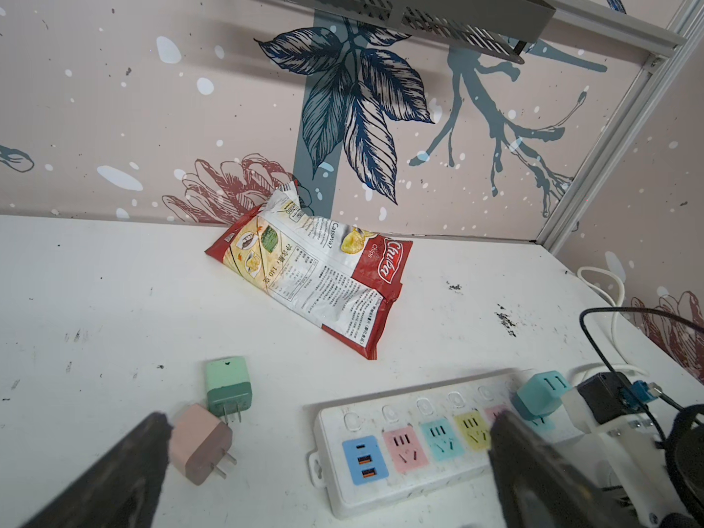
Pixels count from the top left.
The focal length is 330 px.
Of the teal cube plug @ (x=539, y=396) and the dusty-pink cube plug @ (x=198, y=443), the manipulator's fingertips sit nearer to the dusty-pink cube plug.
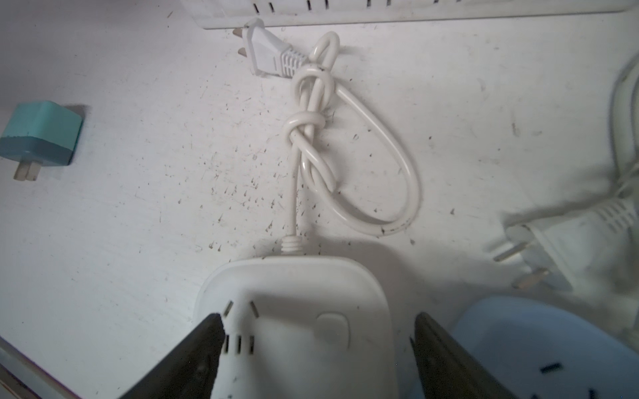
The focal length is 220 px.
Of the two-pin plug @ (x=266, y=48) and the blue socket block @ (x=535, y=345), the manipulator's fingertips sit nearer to the blue socket block.
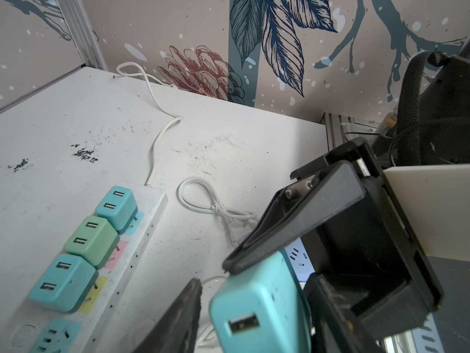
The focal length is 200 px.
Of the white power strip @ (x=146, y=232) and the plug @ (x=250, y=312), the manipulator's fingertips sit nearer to the plug.
